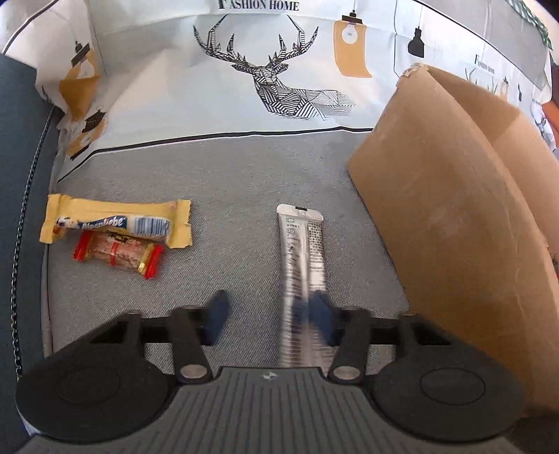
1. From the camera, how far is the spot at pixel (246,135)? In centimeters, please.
24.3 cm
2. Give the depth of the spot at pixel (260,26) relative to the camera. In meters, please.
0.284 m
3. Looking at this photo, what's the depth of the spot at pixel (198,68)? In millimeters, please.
281 mm
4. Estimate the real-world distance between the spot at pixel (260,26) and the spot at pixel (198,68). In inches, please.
4.4 in
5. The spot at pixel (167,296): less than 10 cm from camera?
no
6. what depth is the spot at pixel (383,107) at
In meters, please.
0.316 m
